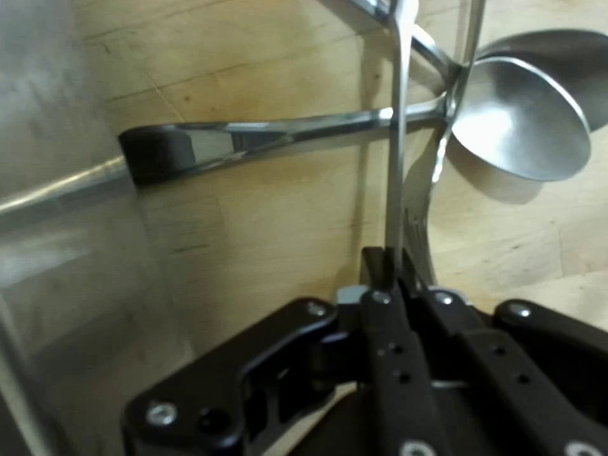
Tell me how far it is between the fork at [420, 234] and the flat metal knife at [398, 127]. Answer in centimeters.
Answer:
~5.0cm
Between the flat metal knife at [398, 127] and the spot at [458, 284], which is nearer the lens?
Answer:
the flat metal knife at [398, 127]
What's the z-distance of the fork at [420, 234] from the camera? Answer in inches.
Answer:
~7.7in
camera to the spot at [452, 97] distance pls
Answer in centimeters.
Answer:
~17.1cm
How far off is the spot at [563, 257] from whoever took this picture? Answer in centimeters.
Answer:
~19.7cm
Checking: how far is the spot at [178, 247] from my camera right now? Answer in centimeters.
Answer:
~20.1cm
